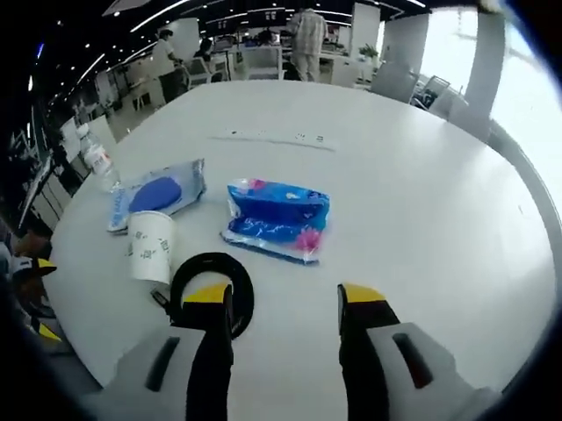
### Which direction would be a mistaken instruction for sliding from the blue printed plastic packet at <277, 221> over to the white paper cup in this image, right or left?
right

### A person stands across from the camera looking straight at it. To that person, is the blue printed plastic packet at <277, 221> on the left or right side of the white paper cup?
left

